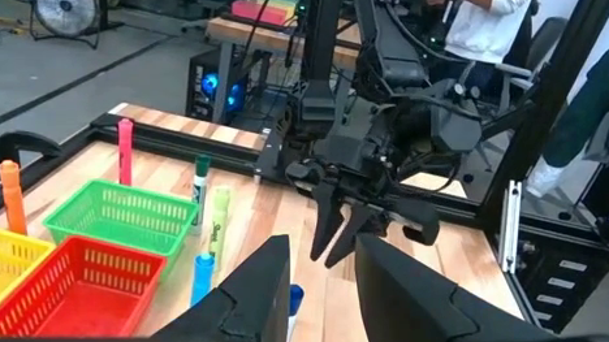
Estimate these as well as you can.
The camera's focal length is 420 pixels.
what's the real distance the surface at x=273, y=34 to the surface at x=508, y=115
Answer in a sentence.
The Euclidean distance from the surface at x=273, y=34 to the surface at x=508, y=115 measures 1414 millimetres.
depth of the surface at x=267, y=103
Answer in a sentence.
Measured from the camera, the surface at x=267, y=103 is 2921 millimetres away.
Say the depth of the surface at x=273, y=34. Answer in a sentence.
Measured from the camera, the surface at x=273, y=34 is 1894 millimetres away.
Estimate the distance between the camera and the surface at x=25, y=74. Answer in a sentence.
Relative to the camera, the surface at x=25, y=74 sits at a depth of 2991 millimetres.
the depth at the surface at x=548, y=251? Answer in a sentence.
The range from the camera to the surface at x=548, y=251 is 759 millimetres.
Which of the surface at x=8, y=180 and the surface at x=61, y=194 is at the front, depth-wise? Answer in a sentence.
In the comparison between the surface at x=8, y=180 and the surface at x=61, y=194, the closer to the camera is the surface at x=8, y=180.
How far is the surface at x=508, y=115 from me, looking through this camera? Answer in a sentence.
From the viewpoint of this photo, the surface at x=508, y=115 is 661 millimetres away.
